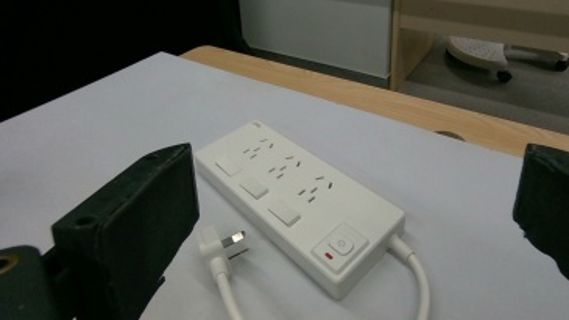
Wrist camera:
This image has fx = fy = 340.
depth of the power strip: 279 mm
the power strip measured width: 87 mm
